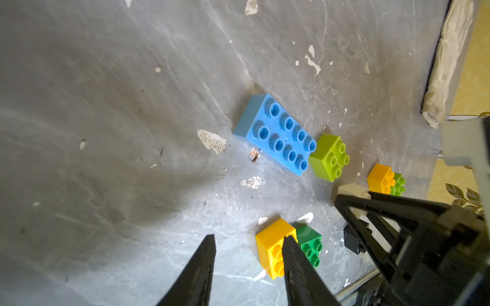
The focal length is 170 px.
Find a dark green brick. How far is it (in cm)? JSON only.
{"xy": [308, 237], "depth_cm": 17.0}
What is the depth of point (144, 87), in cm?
9.0
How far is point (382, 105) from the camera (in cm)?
24.2
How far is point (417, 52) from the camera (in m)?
0.280
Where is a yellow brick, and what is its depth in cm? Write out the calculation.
Pixel: (380, 177)
Edges: (368, 175), (395, 182)
Span in the image = √((395 - 368)² + (182 - 175)²) = 28 px
Real span ≈ 3.9 cm
Distance from the camera = focal length × real span / span in the image = 170 × 3.9 / 28 = 23.7 cm
